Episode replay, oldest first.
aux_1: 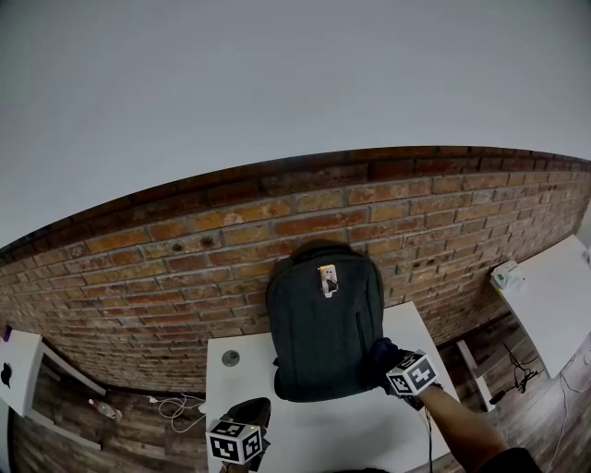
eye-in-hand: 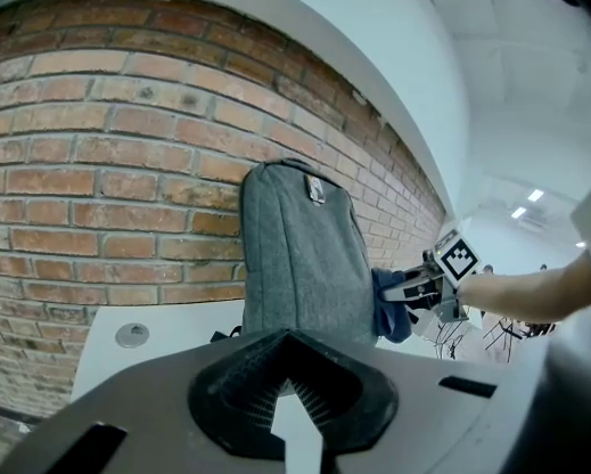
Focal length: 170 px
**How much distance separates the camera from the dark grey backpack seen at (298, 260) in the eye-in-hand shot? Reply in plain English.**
About 9.2 inches.

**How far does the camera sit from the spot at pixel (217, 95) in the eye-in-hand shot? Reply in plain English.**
Roughly 10.6 inches from the viewpoint.

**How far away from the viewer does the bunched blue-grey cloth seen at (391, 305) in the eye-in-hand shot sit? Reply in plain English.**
The depth is 11.9 inches.

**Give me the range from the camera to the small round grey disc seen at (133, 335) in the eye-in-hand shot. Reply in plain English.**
That's 8.3 inches.

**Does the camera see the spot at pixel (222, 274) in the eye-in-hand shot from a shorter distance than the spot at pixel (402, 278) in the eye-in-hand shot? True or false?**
false

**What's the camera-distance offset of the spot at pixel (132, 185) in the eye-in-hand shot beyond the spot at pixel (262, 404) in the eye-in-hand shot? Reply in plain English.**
I'd say 6.4 inches.

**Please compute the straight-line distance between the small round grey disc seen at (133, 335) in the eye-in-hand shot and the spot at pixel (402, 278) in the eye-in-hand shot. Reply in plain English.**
I get 20.9 inches.

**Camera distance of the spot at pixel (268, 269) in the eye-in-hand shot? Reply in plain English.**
The spot at pixel (268, 269) in the eye-in-hand shot sits about 8.5 inches away.

